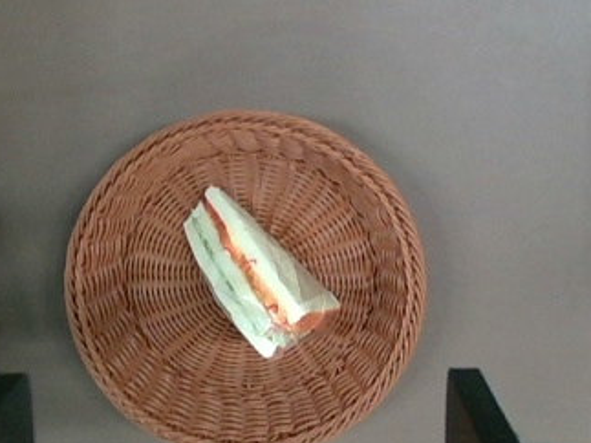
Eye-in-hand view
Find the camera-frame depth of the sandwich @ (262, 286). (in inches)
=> 20.8 in
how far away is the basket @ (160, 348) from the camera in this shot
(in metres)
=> 0.622 m
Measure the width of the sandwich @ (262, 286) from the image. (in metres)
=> 0.063 m
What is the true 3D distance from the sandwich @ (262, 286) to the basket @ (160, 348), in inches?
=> 6.1 in
